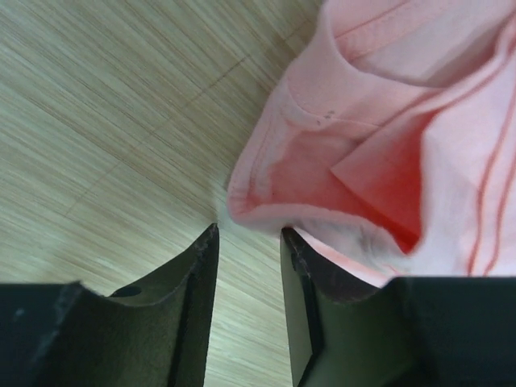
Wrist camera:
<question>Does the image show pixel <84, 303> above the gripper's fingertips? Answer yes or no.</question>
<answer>no</answer>
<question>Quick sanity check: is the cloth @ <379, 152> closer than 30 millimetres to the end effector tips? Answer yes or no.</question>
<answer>no</answer>
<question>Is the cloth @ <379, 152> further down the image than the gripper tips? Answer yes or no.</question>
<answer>no</answer>
